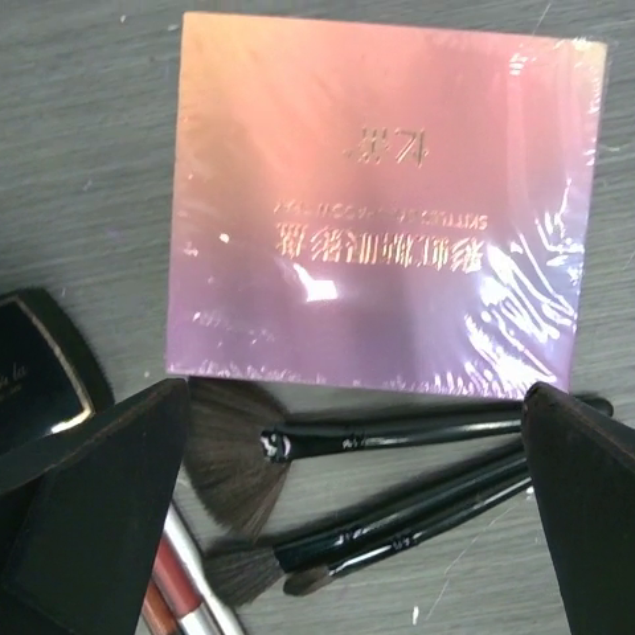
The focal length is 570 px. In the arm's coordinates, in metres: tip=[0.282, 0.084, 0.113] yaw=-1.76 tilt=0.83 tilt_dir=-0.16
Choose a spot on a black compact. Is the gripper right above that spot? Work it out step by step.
Black compact: pixel (4, 376)
Going straight down, the gripper lands at: (361, 357)
Error right in the image ≈ -0.147 m
Error up in the image ≈ -0.008 m
Image right, in the arm's axes = (cos(yaw), sin(yaw)) = (cos(-1.76), sin(-1.76)) = (-0.188, -0.982)
Image up, in the arm's axes = (-sin(yaw), cos(yaw)) = (0.982, -0.188)
Move = error right × image right + error up × image up = -0.147 × (-0.188, -0.982) + (-0.008) × (0.982, -0.188) = (0.020, 0.146) m
Target = tip + move = (0.282, 0.084) + (0.020, 0.146) = (0.302, 0.230) m
Distance to move = √(0.020² + 0.146²) = 0.147 m
Lined up (within 0.02 m)? 0.147 ≥ 0.02, so no
